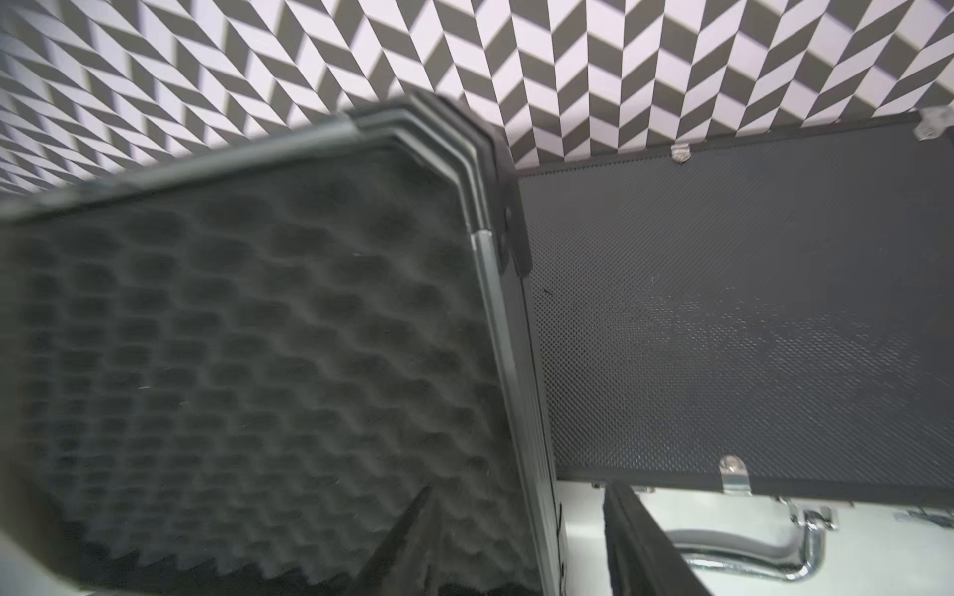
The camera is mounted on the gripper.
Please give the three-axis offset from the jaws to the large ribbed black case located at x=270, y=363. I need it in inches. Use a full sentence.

To bring the fingertips to the large ribbed black case located at x=270, y=363, the gripper must move 2.9 inches left, 0.8 inches up and 1.1 inches forward.

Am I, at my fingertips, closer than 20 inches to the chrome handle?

yes

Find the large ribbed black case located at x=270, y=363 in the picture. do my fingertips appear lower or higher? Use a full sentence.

In the picture, the fingertips appear lower than the large ribbed black case located at x=270, y=363.

